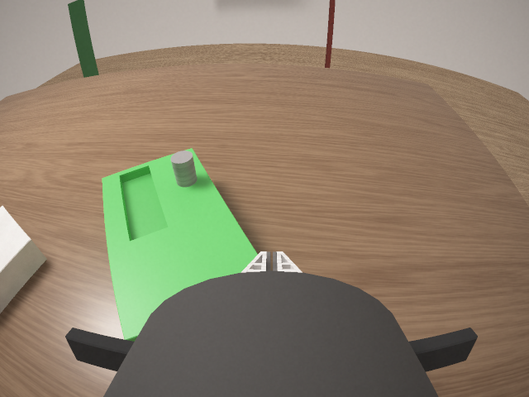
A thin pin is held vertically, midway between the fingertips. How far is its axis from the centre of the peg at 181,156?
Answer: 13.3 centimetres
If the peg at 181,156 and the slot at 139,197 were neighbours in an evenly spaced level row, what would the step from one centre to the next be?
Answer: 4.7 centimetres
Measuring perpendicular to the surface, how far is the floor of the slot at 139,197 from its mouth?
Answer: 1.0 centimetres
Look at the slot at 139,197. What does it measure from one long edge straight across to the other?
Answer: 3.3 centimetres
